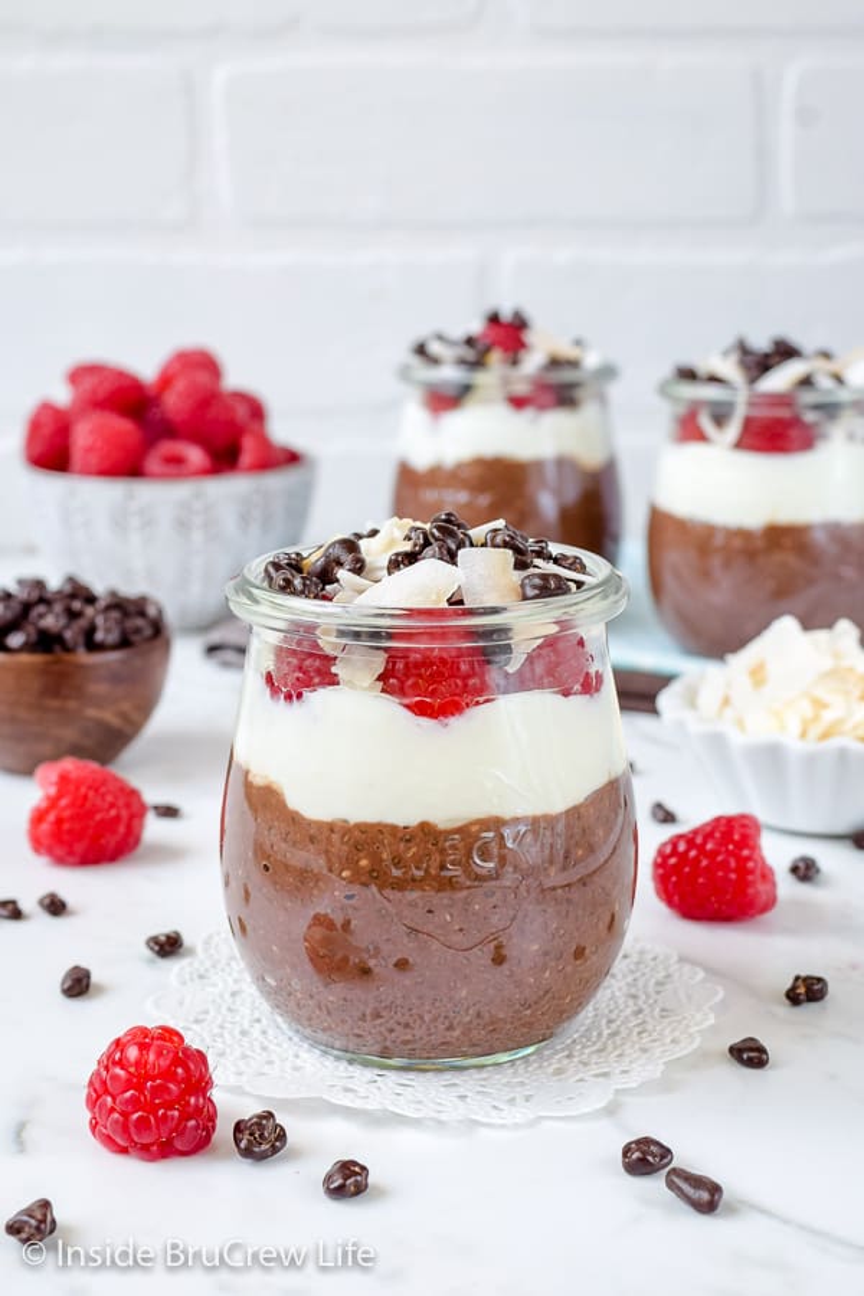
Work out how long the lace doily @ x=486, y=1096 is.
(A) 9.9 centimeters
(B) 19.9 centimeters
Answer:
A
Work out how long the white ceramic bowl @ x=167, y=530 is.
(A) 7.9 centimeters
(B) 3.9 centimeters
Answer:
A
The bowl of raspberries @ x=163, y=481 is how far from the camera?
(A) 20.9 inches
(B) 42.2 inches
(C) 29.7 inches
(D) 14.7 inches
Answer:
C
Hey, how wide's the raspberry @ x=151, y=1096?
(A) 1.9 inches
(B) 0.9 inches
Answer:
B
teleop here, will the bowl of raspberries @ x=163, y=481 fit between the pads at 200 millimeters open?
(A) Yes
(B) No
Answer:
A
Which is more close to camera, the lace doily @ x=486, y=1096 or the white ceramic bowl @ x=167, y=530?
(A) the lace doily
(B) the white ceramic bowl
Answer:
A
